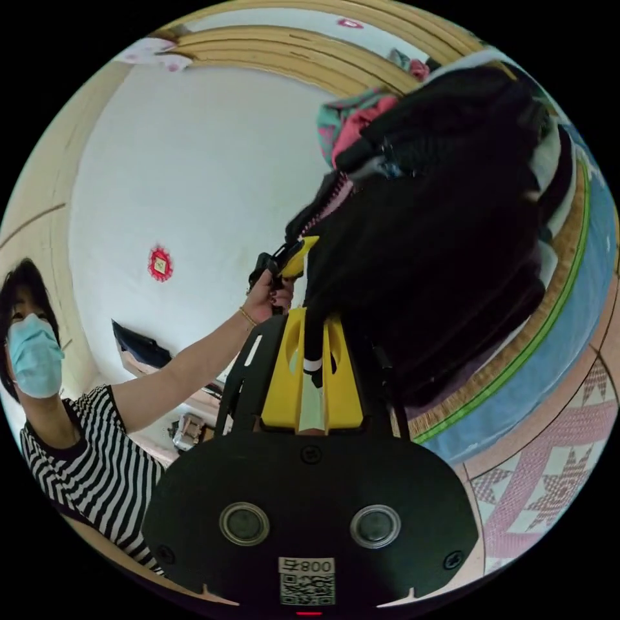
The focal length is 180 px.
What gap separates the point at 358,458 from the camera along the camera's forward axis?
0.043 meters

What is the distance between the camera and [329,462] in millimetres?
43

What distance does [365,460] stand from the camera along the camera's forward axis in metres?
0.043

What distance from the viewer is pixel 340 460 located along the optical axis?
4.3 centimetres
